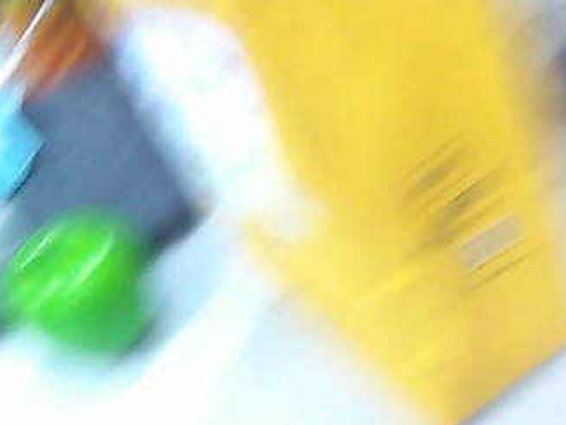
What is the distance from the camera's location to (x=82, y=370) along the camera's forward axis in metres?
0.46

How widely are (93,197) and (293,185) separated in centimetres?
31.0

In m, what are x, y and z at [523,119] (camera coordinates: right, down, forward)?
(0.082, -0.032, 0.275)

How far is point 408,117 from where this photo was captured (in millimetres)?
251

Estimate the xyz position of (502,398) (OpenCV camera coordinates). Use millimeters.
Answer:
(95, 80, 348)

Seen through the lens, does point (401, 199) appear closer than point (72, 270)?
Yes

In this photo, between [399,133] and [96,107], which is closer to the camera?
[399,133]

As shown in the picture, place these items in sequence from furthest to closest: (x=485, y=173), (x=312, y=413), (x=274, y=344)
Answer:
(x=274, y=344) → (x=312, y=413) → (x=485, y=173)

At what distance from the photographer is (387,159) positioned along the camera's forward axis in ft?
0.84

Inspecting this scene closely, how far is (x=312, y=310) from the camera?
15.72 inches

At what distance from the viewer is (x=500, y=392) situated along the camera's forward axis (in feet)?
1.13

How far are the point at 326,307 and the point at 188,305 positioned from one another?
0.13 metres

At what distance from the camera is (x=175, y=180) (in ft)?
1.73

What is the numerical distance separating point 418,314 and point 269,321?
0.15 m

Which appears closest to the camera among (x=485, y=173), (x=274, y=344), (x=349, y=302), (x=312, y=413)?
(x=485, y=173)

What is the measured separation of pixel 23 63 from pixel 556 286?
0.56m

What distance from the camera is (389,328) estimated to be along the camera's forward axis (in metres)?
0.30

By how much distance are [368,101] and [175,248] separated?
291mm

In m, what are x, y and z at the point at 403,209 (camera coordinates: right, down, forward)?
(0.040, -0.001, 0.268)

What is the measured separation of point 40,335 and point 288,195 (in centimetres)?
20.8

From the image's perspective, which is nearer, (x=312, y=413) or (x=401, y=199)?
(x=401, y=199)

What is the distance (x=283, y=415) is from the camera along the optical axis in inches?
15.04

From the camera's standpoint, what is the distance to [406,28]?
0.776 ft
